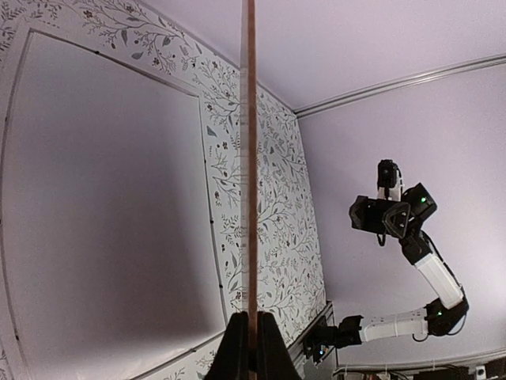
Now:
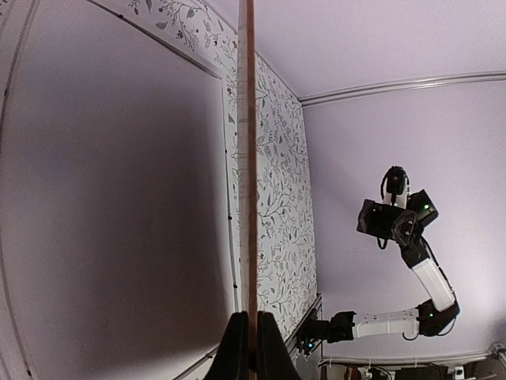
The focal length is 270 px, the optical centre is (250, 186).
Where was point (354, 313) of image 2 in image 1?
[361, 317]
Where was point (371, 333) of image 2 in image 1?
[380, 336]
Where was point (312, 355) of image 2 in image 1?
[324, 363]
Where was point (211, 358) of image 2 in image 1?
[196, 352]
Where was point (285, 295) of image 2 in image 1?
[285, 300]
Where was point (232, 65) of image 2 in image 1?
[212, 83]
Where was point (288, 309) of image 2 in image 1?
[290, 314]
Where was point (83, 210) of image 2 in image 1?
[70, 211]
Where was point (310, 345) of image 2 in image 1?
[321, 352]
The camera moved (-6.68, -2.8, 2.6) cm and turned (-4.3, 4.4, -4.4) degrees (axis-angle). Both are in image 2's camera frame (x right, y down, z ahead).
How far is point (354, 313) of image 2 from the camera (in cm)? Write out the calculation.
In image 1: (361, 317)
Lens distortion: too large to triangulate
Depth by eye ≈ 69.2 cm
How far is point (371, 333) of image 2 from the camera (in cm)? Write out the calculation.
In image 1: (380, 336)
Lens distortion: too large to triangulate
Depth by eye ≈ 62.4 cm
